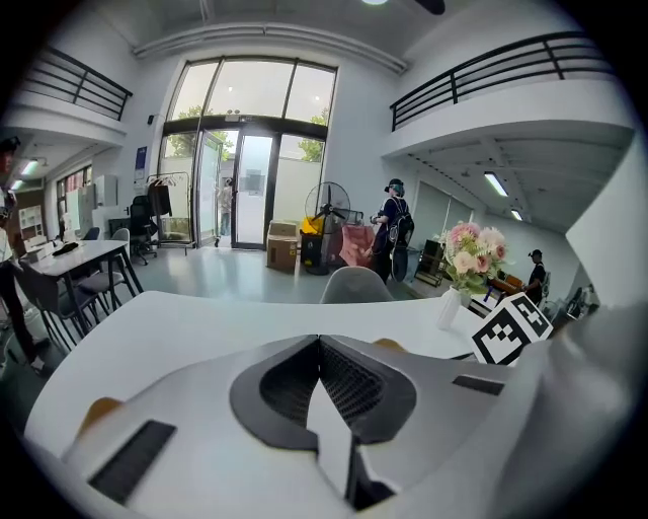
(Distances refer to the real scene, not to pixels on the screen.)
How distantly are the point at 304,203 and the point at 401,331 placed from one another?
10.123 ft

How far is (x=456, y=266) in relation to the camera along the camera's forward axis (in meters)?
0.26

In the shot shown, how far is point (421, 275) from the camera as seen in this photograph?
3611mm

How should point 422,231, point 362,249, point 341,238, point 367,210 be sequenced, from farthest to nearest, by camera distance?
point 422,231, point 367,210, point 341,238, point 362,249

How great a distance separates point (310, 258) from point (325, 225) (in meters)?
0.72

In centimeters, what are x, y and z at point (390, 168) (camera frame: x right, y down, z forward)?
(151.5, -198.6, 289.2)

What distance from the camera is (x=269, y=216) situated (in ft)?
9.72

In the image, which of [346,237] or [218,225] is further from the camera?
[218,225]

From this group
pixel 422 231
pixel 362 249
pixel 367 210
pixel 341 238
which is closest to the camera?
pixel 362 249

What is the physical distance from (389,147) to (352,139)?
0.75m

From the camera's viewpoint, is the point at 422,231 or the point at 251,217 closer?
the point at 251,217

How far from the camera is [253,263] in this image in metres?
2.56

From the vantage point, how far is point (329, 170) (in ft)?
8.75

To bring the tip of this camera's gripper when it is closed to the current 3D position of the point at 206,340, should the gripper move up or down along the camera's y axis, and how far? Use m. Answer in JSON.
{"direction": "down", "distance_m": 0.114}

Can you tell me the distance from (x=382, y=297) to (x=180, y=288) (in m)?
2.17

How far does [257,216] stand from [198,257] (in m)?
1.38

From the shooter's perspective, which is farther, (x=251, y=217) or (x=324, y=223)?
(x=251, y=217)

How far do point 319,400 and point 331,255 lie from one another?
266.3 centimetres

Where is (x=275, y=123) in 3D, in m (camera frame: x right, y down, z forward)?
(-0.874, -2.642, 2.312)

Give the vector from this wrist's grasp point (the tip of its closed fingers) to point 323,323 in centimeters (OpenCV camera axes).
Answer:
(-0.2, 10.8, 25.6)

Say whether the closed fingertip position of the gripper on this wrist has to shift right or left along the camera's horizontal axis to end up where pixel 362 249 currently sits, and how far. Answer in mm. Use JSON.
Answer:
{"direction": "right", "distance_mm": 629}

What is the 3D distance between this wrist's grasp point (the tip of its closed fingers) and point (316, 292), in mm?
1968

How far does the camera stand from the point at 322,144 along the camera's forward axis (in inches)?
107.23

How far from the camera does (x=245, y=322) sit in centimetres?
32.5

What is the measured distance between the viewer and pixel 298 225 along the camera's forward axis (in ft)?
10.38

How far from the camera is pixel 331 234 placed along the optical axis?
267.6cm

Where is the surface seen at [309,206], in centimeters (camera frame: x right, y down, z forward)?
(-24.1, -108.7, 302.0)
